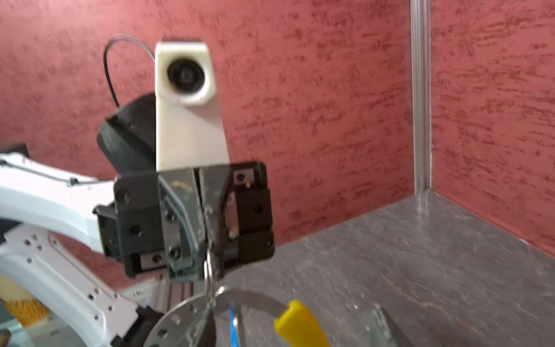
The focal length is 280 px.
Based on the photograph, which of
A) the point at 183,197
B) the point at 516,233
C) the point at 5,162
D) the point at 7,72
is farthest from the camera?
the point at 516,233

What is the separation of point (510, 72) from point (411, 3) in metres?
0.29

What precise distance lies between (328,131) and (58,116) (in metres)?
0.61

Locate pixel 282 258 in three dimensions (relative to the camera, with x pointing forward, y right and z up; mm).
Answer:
(715, 14, -197)

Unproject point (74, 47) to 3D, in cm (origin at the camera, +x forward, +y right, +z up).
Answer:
(56.1, -39.5, 23.1)

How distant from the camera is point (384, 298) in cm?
54.9

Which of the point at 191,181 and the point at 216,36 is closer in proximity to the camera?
the point at 191,181

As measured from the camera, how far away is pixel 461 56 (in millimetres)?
635

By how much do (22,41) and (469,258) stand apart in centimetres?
96.8

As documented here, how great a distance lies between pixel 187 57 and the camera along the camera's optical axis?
0.17m

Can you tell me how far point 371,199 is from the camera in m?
0.86

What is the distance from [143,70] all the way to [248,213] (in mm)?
527

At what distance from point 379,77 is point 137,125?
0.67 metres

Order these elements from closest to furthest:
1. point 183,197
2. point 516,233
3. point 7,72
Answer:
point 183,197 → point 7,72 → point 516,233

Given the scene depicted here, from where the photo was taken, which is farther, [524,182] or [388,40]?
[388,40]

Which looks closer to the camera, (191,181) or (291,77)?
(191,181)

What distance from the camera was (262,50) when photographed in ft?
2.12

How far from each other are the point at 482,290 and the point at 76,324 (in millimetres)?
657

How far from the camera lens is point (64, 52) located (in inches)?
22.06

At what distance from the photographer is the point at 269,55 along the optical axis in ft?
2.15

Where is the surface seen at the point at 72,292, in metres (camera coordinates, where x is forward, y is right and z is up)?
(0.397, -0.275, -0.148)

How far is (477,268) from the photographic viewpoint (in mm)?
560

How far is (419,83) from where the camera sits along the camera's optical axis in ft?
2.48
